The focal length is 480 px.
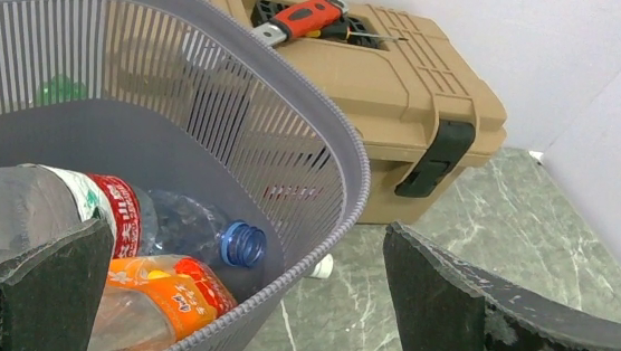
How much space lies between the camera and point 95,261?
13.0 cm

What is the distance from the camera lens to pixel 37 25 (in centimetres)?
28.9

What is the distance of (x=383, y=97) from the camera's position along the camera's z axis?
0.495 metres

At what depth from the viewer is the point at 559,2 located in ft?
2.437

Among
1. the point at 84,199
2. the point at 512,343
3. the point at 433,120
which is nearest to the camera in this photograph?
the point at 512,343

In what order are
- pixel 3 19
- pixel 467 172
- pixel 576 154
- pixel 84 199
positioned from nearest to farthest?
1. pixel 84 199
2. pixel 3 19
3. pixel 467 172
4. pixel 576 154

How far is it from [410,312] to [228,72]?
240 mm

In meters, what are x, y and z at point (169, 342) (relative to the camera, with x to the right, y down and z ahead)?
(-0.060, 0.070, 0.198)

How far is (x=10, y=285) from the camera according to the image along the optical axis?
87 millimetres

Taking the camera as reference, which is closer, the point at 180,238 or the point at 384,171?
the point at 180,238

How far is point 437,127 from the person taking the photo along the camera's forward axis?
0.511 metres

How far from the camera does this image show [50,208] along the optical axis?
23.2cm

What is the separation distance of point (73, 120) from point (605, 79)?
0.898m

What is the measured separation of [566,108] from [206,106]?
31.57 inches

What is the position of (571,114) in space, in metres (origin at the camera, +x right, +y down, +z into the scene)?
(0.485, -0.114, 0.945)

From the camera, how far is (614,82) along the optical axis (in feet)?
2.939

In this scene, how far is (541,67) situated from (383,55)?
0.422 m

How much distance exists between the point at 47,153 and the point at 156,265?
0.595 feet

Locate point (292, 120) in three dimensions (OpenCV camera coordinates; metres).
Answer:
(-0.012, -0.035, 0.302)

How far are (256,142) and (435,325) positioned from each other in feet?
0.779

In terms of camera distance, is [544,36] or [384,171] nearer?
[384,171]

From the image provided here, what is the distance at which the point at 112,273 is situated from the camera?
0.215 m

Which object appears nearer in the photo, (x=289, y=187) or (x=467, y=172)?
(x=289, y=187)
